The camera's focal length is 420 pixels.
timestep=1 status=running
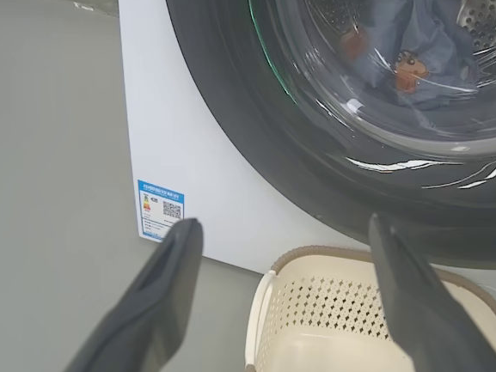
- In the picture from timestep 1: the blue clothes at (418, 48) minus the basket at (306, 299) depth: -14.5 centimeters
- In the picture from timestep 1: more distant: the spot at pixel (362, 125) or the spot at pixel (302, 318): the spot at pixel (302, 318)
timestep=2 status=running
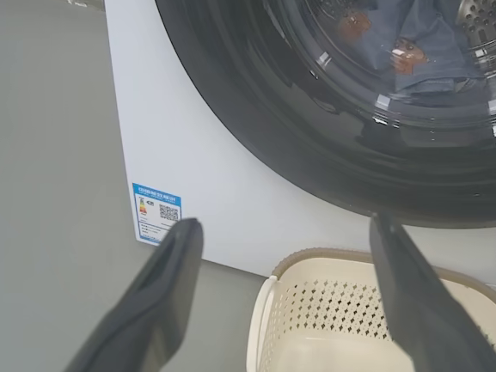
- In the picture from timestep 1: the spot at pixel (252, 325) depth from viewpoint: 40.6 centimeters
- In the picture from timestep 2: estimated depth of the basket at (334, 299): 52.2 centimeters
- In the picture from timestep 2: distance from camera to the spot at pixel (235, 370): 51.7 centimeters
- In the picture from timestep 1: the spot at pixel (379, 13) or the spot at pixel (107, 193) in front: the spot at pixel (379, 13)
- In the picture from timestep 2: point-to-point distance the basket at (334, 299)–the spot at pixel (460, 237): 17.1 centimeters
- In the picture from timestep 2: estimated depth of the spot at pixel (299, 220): 49.9 centimeters
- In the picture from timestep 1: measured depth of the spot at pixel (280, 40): 38.7 centimeters
